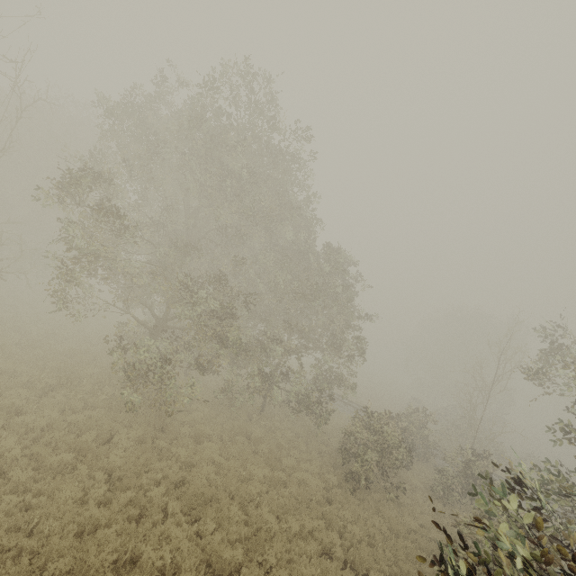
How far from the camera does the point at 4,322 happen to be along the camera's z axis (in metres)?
16.8

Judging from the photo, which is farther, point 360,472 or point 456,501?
point 456,501

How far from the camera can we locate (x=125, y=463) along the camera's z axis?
32.1ft

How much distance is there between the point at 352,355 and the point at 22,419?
14.2 meters

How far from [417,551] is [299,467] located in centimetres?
515

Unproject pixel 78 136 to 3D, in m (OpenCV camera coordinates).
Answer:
(-18.52, -13.42, 25.48)

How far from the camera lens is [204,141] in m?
12.5

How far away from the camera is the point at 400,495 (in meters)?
14.2

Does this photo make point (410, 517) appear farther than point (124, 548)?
Yes

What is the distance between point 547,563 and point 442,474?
1458cm

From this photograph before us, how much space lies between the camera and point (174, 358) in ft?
43.1

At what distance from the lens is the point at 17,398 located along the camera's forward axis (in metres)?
10.7

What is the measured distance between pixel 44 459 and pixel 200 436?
17.9 feet

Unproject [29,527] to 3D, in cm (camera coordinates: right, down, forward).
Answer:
(-597, 553, 664)

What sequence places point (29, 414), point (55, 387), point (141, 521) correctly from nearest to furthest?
point (141, 521) < point (29, 414) < point (55, 387)

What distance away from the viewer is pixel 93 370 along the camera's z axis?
15.1m

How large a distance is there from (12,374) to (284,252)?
13082 millimetres

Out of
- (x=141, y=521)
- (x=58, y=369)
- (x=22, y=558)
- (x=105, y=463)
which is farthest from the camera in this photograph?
(x=58, y=369)

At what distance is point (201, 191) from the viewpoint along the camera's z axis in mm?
13859

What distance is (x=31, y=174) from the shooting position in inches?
893

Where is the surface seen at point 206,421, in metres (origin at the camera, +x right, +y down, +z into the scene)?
(-3.99, 6.54, 14.09)

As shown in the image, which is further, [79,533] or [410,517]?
[410,517]
